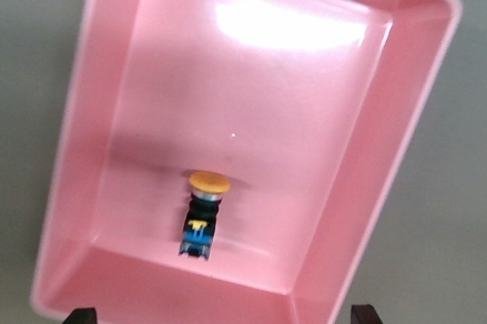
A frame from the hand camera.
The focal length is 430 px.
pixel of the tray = x=91, y=101
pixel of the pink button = no pink button in view
